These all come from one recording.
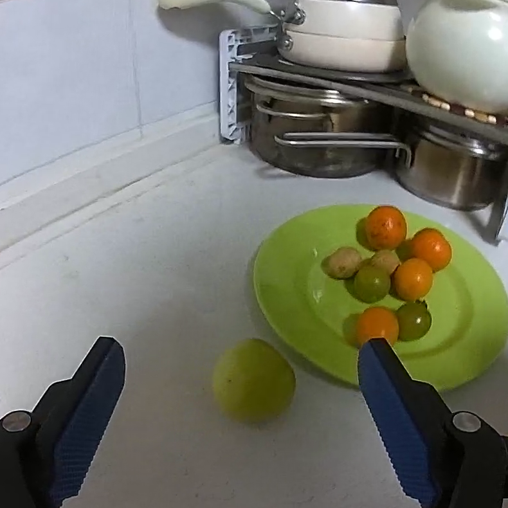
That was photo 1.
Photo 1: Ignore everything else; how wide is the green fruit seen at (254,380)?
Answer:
Approximately 0.047 m.
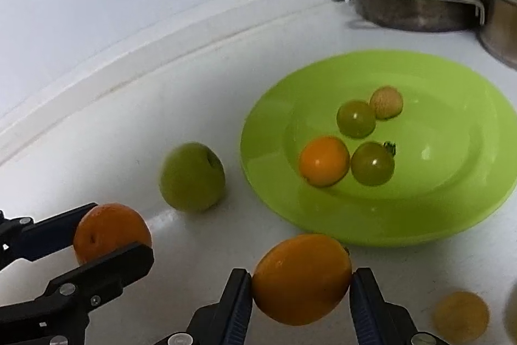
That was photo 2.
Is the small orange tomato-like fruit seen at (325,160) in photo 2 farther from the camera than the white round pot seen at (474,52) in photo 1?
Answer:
No.
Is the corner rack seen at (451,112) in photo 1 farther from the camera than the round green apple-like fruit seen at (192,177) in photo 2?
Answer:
Yes.
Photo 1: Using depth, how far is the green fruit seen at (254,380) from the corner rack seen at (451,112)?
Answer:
Approximately 0.313 m.
